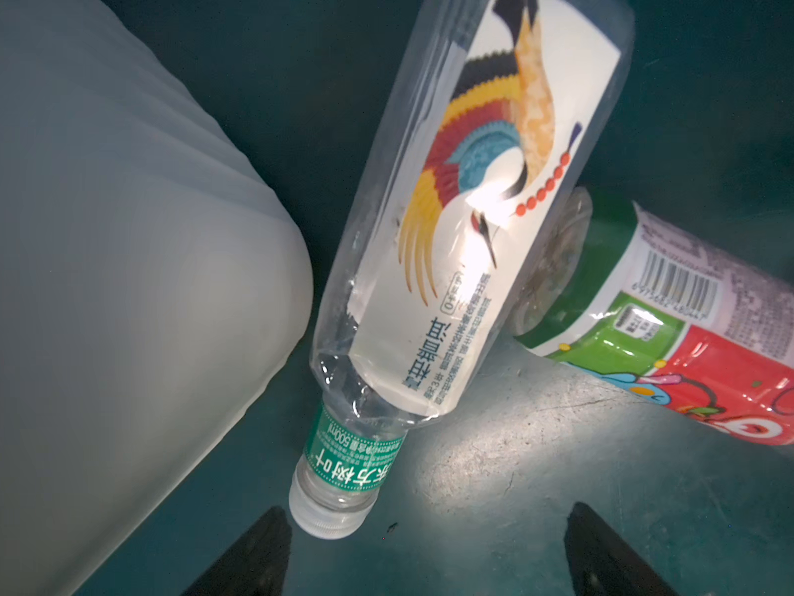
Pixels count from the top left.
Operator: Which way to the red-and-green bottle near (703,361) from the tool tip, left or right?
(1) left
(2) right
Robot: (2) right
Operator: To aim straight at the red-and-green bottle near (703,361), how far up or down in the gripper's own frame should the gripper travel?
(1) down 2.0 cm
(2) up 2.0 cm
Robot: (2) up 2.0 cm
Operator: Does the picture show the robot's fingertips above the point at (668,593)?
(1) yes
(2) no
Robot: (1) yes
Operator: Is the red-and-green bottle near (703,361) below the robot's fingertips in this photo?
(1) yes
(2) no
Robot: (2) no
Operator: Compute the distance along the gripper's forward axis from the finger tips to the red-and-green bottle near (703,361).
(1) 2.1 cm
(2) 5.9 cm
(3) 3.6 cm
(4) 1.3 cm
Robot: (3) 3.6 cm
